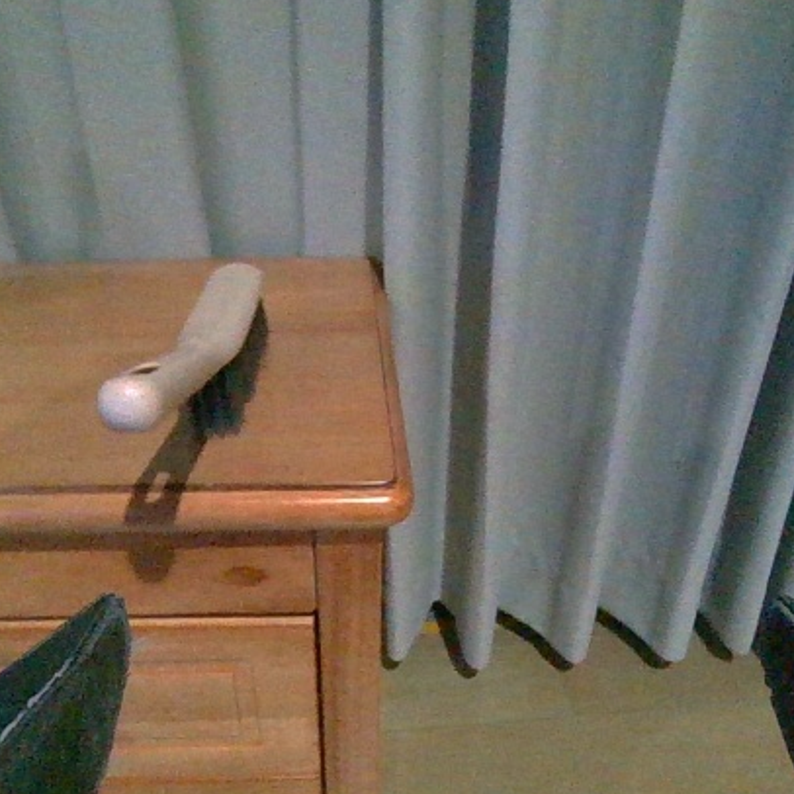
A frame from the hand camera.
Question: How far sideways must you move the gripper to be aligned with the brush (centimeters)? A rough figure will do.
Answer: left by 9cm

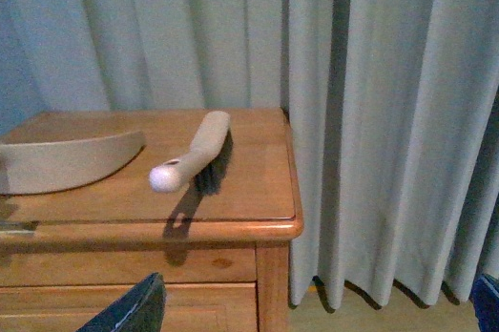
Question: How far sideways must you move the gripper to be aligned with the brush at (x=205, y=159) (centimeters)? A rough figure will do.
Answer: left by 9cm

